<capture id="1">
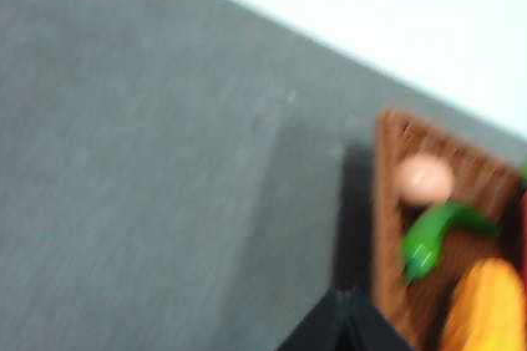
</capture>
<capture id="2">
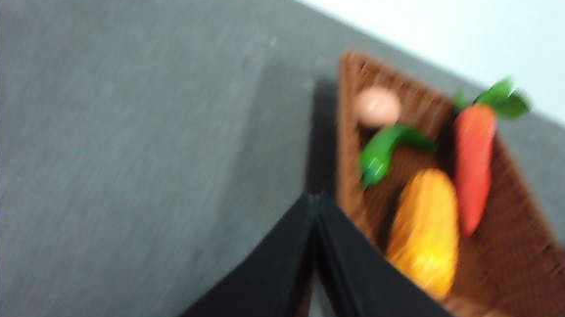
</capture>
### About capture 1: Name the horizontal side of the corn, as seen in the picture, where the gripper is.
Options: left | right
left

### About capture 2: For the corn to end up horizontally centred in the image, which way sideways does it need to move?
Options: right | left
left

